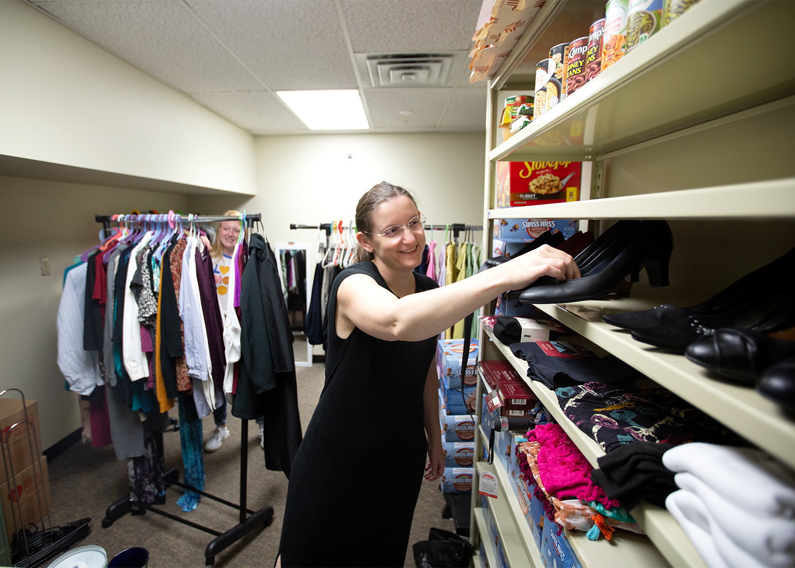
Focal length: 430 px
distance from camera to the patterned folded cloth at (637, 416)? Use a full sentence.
The estimated depth of the patterned folded cloth at (637, 416) from the camera is 71.6 cm.
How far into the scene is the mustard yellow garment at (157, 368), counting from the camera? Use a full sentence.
The mustard yellow garment at (157, 368) has a depth from the camera of 163.5 cm.
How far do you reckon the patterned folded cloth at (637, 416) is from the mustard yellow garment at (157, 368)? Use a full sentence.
The mustard yellow garment at (157, 368) lies at a distance from the patterned folded cloth at (637, 416) of about 161.3 cm.
